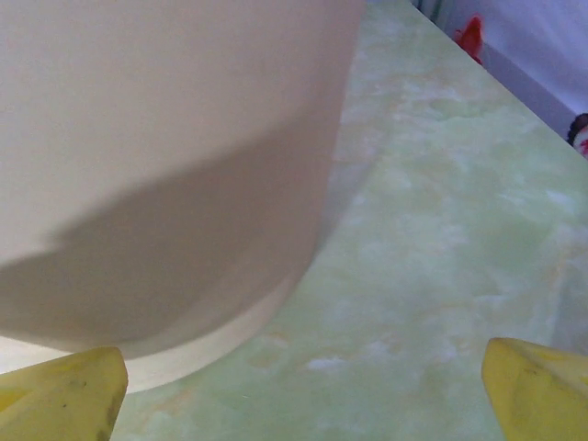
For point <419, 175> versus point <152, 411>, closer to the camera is point <152, 411>.
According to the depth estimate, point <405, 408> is 5 inches from the camera.
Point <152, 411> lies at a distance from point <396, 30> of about 15 inches.
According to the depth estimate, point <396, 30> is 14 inches from the camera.
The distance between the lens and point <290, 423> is 5 inches.
